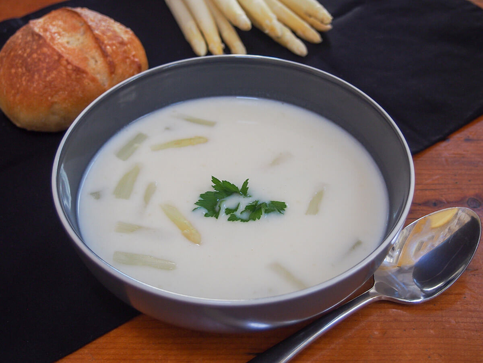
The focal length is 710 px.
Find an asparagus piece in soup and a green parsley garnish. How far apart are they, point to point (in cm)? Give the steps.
Asparagus piece in soup: at (142, 260), depth: about 33.5 cm
Green parsley garnish: at (232, 213), depth: about 35.6 cm
Gap across the image: about 4.7 cm
Depth gap = 35.6 - 33.5 = 2.1 cm
Total distance = sqrt(gap across the image^2 + depth gap^2) = sqrt(4.7^2 + 2.1^2) = 5.1 cm
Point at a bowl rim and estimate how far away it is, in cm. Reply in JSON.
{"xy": [231, 301], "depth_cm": 28.0}
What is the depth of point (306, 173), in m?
0.381
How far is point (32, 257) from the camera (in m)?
0.363
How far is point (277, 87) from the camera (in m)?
0.420
